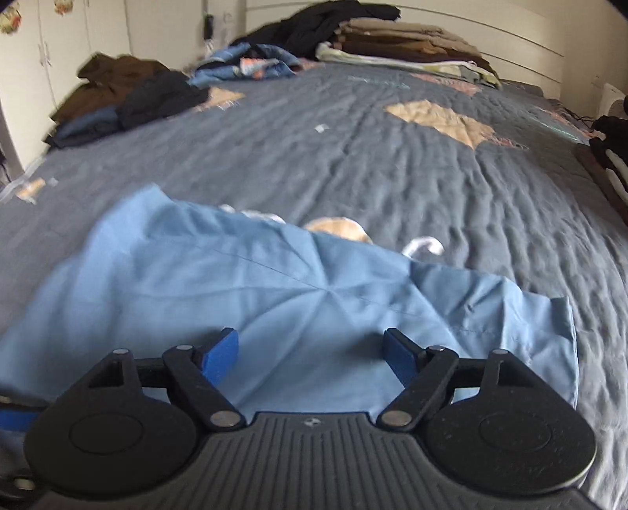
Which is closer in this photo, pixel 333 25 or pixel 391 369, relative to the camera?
pixel 391 369

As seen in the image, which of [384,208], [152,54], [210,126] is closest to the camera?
[384,208]

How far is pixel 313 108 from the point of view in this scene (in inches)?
17.65

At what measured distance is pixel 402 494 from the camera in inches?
1.42

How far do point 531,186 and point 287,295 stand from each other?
33.2 cm

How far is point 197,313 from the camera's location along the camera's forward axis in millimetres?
152

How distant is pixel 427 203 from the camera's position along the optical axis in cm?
24.6

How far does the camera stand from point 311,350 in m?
0.140

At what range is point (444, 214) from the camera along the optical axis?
23.4 cm

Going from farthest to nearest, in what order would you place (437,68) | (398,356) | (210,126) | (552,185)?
(437,68) → (210,126) → (552,185) → (398,356)

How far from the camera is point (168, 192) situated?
26.4 centimetres

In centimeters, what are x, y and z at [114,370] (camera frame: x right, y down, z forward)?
(-6.3, 3.4, 7.4)

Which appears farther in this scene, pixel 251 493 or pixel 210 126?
pixel 210 126

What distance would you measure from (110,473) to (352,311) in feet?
0.447

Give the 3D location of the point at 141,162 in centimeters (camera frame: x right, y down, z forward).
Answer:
(-22.2, -13.5, 32.1)

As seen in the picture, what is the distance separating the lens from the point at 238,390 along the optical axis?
123 mm

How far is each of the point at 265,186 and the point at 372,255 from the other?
132mm

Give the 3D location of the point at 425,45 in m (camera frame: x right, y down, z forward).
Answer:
(0.419, -0.802, 0.788)

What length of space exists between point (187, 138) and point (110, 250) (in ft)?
0.806

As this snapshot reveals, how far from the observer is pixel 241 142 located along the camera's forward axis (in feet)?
1.117

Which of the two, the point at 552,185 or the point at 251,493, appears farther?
the point at 552,185

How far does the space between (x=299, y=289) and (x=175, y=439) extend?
4.85 inches

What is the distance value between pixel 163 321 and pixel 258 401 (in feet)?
0.233
